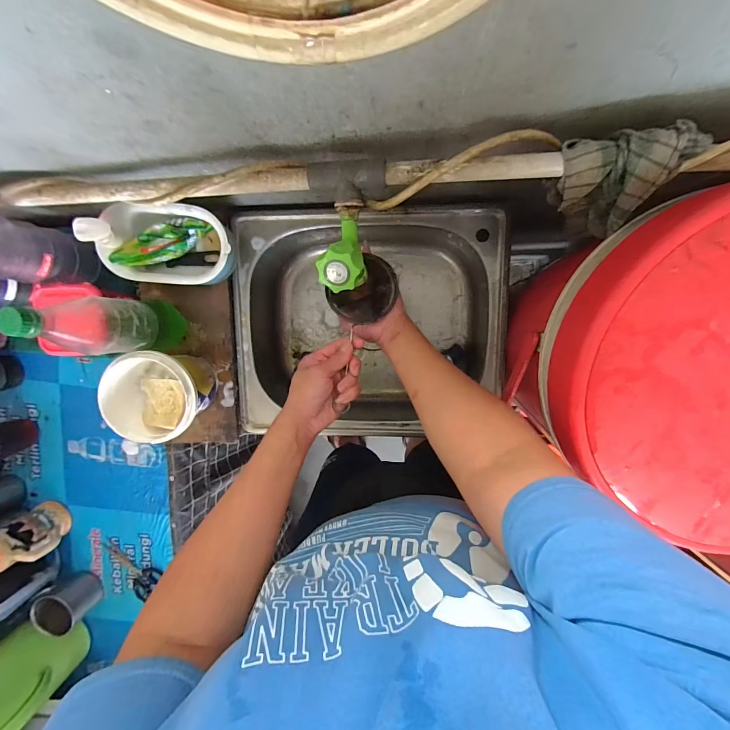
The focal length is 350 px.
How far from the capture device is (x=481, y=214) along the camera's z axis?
573 mm

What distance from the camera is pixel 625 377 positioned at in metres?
0.328

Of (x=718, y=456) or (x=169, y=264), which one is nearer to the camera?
(x=718, y=456)

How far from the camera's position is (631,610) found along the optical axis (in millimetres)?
186

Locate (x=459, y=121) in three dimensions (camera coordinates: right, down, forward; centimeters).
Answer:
(9.7, -25.1, 35.9)

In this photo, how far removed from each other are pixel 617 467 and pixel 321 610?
0.320 meters

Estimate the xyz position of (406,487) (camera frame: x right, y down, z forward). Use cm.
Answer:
(11.3, 33.3, 95.0)

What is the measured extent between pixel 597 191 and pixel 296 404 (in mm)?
406

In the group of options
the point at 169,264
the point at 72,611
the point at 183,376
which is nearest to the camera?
the point at 183,376

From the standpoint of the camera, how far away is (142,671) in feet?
0.870

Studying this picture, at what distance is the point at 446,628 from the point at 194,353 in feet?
1.919

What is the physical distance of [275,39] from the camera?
0.210 m

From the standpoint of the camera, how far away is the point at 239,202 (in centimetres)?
59.0

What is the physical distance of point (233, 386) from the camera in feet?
2.103

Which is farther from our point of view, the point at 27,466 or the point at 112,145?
the point at 27,466

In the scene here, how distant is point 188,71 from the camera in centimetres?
28.5

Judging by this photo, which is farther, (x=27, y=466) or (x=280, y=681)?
(x=27, y=466)

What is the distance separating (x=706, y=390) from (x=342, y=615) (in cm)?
38.0

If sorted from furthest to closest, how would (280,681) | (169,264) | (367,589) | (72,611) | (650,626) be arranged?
(72,611)
(169,264)
(367,589)
(280,681)
(650,626)

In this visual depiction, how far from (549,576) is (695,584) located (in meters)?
0.074

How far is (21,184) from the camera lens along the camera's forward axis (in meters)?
0.460

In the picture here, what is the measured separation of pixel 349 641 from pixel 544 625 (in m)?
0.132

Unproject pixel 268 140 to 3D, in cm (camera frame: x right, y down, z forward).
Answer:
(-10.8, -25.1, 39.4)
